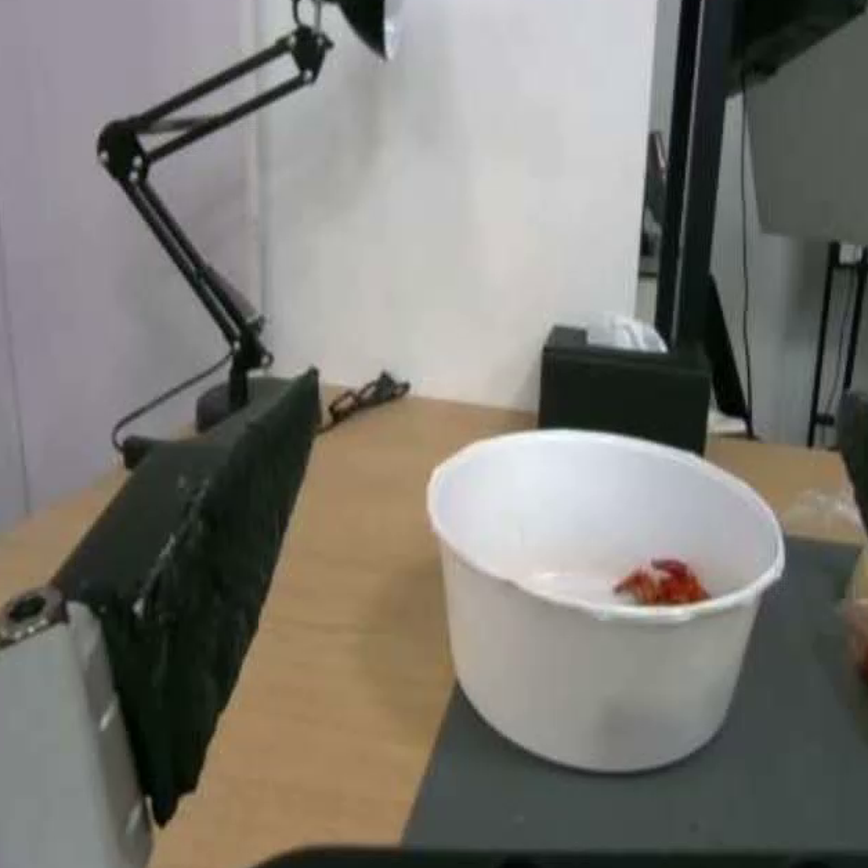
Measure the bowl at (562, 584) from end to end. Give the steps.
Physical size ≈ 19.0 cm
Edge pixels: (437, 535), (744, 656)
Apparent size = √((744 - 437)² + (656 - 535)²) = 330 px
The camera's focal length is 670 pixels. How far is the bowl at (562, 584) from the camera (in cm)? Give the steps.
Distance = focal length · physical size / apparent size = 670 · 19.0 / 330 = 38.6 cm
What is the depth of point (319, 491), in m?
0.693
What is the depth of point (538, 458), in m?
0.545
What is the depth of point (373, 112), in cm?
91.3
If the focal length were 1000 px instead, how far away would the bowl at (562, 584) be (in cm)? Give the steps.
Distance = focal length · physical size / apparent size = 1000 · 19.0 / 330 = 57.6 cm
